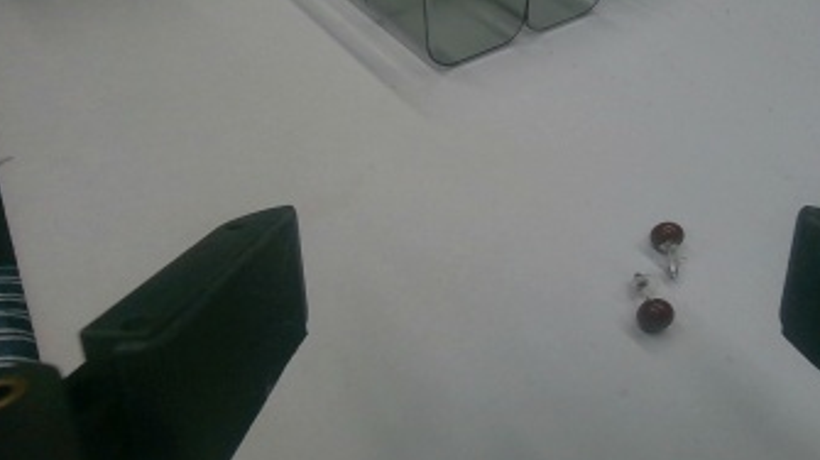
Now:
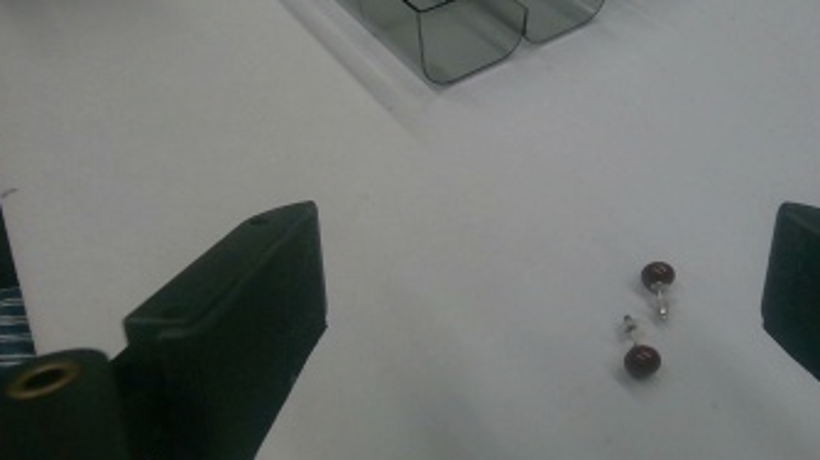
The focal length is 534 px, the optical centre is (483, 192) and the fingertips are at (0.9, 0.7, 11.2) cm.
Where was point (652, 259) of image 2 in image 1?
[661, 220]
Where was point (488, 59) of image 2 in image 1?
[490, 44]
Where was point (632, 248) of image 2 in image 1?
[639, 213]
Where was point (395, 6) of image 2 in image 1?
out of view
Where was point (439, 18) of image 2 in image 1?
[441, 7]
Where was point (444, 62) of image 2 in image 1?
[447, 45]
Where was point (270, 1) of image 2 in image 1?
out of view
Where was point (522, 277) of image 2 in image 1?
[529, 240]
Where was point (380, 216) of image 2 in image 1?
[384, 186]
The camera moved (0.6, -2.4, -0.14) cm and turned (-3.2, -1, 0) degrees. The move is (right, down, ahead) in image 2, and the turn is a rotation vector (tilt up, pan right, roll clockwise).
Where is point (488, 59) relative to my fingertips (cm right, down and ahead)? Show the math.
In image 1: (490, 44)
Lens distortion: small
Corrected for the turn = (490, 44) rotated by (3.2, 1, 0) degrees = (500, 11)
Shift in y = 11 − 59 = -48 px
Pixels from centre = 11 − 192 = -181 px
Depth = (focal length × move down − pixels from centre × move ahead) ÷ shift = (534 × (-2.4) − (-181) × (-0.14)) ÷ (-48) = (-1281.6 − 25.34) ÷ (-48) = -1306.94 ÷ (-48) = 27.2 cm
Right of the camera = (x − centre x) × depth ÷ focal length = (488 − 483) × 27.2 ÷ 534 = 0.3 cm
Down from the camera = (y − centre y) × depth ÷ focal length = (59 − 192) × 27.2 ÷ 534 = -6.8 cm
From the fingertips = (right, down, depth) − fingertips = (0.3, -6.8, 27.2) − (0.9, 0.7, 11.2) = (-0.6, -7.5, 16.0) cm
Between the fingers? no
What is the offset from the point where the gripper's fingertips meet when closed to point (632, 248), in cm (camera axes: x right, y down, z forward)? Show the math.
In image 1: (639, 213)
Lens distortion: small
Corrected for the turn = (639, 213) rotated by (3.2, 1, 0) degrees = (649, 183)
Shift in y = 183 − 248 = -65 px
Pixels from centre = 183 − 192 = -9 px
Depth = (focal length × move down − pixels from centre × move ahead) ÷ shift = (534 × (-2.4) − (-9) × (-0.14)) ÷ (-65) = (-1281.6 − 1.26) ÷ (-65) = -1282.86 ÷ (-65) = 19.7 cm
Right of the camera = (x − centre x) × depth ÷ focal length = (632 − 483) × 19.7 ÷ 534 = 5.5 cm
Down from the camera = (y − centre y) × depth ÷ focal length = (248 − 192) × 19.7 ÷ 534 = 2.1 cm
From the fingertips = (right, down, depth) − fingertips = (5.5, 2.1, 19.7) − (0.9, 0.7, 11.2) = (4.6, 1.4, 8.5) cm
Between the fingers? no
